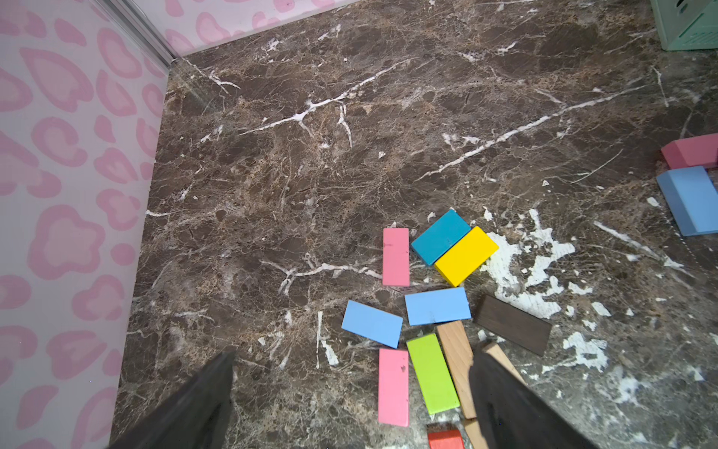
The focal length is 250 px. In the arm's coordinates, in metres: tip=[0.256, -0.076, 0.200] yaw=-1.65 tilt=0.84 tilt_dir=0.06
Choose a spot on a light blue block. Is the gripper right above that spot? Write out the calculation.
Light blue block: pixel (439, 306)
Going straight down, the gripper lands at: (377, 340)
Offset right in the image ≈ 0.065 m
Offset up in the image ≈ 0.030 m
Image right, in the arm's axes = (cos(yaw), sin(yaw)) = (cos(-1.65), sin(-1.65)) = (-0.079, -0.997)
Image up, in the arm's axes = (-sin(yaw), cos(yaw)) = (0.997, -0.079)
Move = offset right * image right + offset up * image up = 0.065 * (-0.079, -0.997) + 0.030 * (0.997, -0.079) = (0.025, -0.067) m
Target = tip + move = (0.256, -0.076) + (0.025, -0.067) = (0.281, -0.143) m
Distance to move = sqrt(0.025^2 + (-0.067)^2) = 0.072 m
Lined up (within 0.02 m)? 0.072 >= 0.02, so no
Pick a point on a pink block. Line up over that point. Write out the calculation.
Pink block: pixel (392, 357)
Going straight down, the gripper lands at: (377, 340)
Offset right in the image ≈ 0.015 m
Offset up in the image ≈ -0.015 m
Image right, in the arm's axes = (cos(yaw), sin(yaw)) = (cos(-1.65), sin(-1.65)) = (-0.079, -0.997)
Image up, in the arm's axes = (-sin(yaw), cos(yaw)) = (0.997, -0.079)
Move = offset right * image right + offset up * image up = 0.015 * (-0.079, -0.997) + (-0.015) * (0.997, -0.079) = (-0.016, -0.014) m
Target = tip + move = (0.256, -0.076) + (-0.016, -0.014) = (0.240, -0.090) m
Distance to move = sqrt((-0.016)^2 + (-0.014)^2) = 0.021 m
Lined up before the move (within 0.02 m)? 0.021 >= 0.02, so no
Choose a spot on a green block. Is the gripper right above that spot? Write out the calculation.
Green block: pixel (425, 351)
Going straight down, the gripper lands at: (377, 340)
Offset right in the image ≈ 0.046 m
Offset up in the image ≈ -0.009 m
Image right, in the arm's axes = (cos(yaw), sin(yaw)) = (cos(-1.65), sin(-1.65)) = (-0.079, -0.997)
Image up, in the arm's axes = (-sin(yaw), cos(yaw)) = (0.997, -0.079)
Move = offset right * image right + offset up * image up = 0.046 * (-0.079, -0.997) + (-0.009) * (0.997, -0.079) = (-0.013, -0.045) m
Target = tip + move = (0.256, -0.076) + (-0.013, -0.045) = (0.243, -0.121) m
Distance to move = sqrt((-0.013)^2 + (-0.045)^2) = 0.047 m
Lined up (within 0.02 m)? 0.047 >= 0.02, so no
